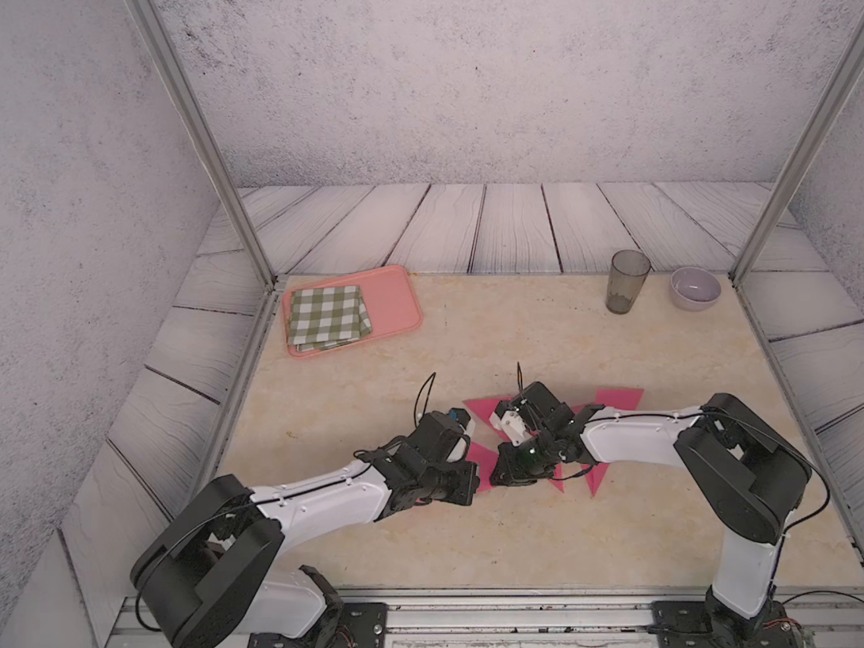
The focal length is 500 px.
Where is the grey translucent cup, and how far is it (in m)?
(628, 272), 1.070 m
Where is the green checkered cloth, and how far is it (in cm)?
(319, 319), 113.9 cm
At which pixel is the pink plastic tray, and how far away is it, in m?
(392, 294), 1.206 m
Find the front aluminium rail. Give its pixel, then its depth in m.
(423, 629), 0.758 m
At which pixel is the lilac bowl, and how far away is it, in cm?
(692, 288), 116.5 cm
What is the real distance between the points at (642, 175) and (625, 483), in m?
0.636
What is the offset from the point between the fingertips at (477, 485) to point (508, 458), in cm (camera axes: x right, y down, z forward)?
5.0, -6.3, -5.3
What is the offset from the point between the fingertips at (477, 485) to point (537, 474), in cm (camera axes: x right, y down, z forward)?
9.7, -3.6, -5.4
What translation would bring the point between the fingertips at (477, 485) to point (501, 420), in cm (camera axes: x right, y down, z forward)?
4.2, -11.0, 1.1
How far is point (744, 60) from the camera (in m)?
0.889
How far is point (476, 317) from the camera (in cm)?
115.8
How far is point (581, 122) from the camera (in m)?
0.980
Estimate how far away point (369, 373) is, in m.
1.054
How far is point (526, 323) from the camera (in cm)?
115.0
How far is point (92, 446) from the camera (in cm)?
70.1
